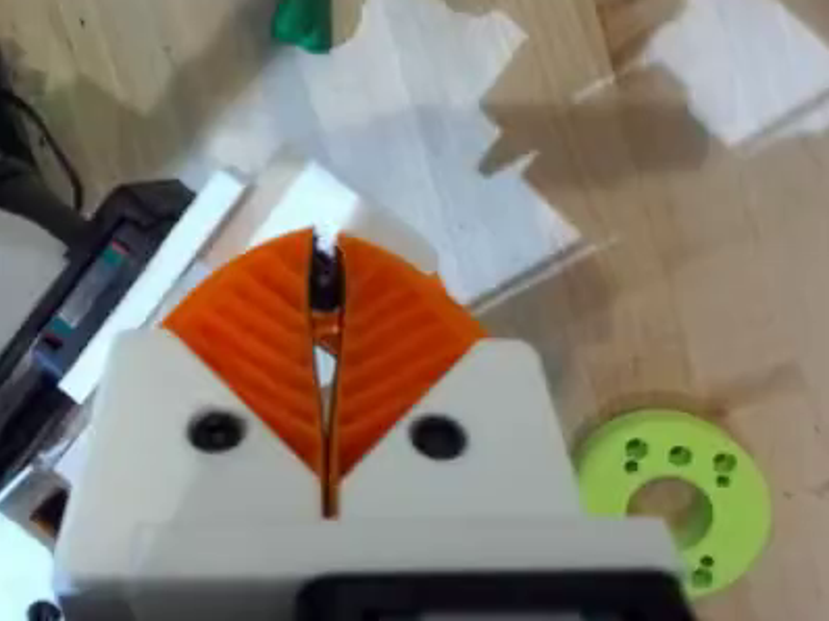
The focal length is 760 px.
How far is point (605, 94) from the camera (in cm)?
35.9
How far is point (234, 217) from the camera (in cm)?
19.9
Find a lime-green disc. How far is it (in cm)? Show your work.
Pixel: (659, 444)
Opposite edges: (602, 426), (757, 556)
Size in pixels = √((757 - 602)² + (556 - 426)²) = 202 px
Real size ≈ 9.0 cm
Depth = focal length · real size / size in pixels = 760 · 9.0 / 202 = 33.9 cm
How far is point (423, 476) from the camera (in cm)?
10.6
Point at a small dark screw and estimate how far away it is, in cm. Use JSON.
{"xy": [215, 430], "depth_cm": 11.7}
